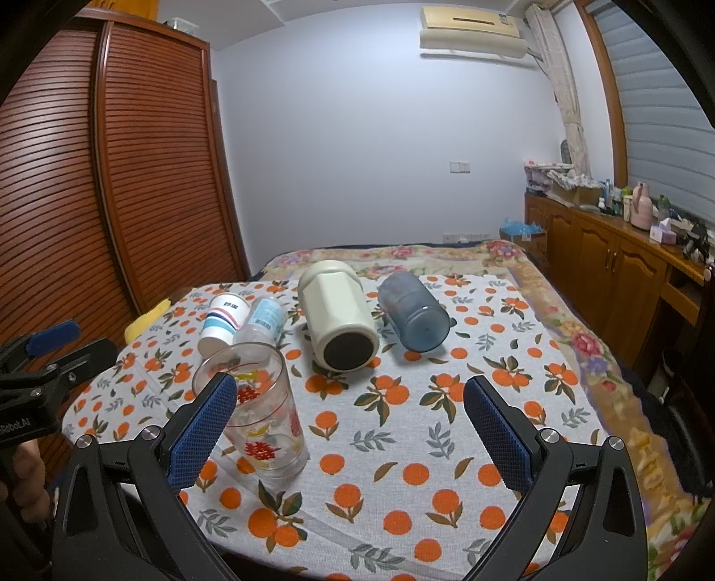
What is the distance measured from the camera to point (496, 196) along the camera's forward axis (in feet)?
6.350

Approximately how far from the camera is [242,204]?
88.99 inches

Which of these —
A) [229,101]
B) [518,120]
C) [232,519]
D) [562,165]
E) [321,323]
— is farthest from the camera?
[229,101]

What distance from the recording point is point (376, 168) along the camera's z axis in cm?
199.0

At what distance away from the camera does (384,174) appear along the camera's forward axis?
2.003 m

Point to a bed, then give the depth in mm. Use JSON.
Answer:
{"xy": [577, 339], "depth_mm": 601}

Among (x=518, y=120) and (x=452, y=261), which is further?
(x=518, y=120)

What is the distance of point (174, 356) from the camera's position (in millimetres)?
348

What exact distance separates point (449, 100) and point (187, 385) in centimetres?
232.1

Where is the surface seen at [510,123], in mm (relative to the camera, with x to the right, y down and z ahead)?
(1289, -1396, 1611)

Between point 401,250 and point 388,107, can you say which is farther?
point 388,107

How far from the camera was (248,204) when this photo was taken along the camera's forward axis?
7.386 feet

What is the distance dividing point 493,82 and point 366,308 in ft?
7.747

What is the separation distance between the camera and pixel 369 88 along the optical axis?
5.490 ft

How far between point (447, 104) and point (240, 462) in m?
2.341

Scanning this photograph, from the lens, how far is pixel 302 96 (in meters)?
1.756

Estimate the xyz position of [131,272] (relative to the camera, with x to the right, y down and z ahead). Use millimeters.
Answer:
(-740, -81, 710)

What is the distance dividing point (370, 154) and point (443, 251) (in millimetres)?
1096
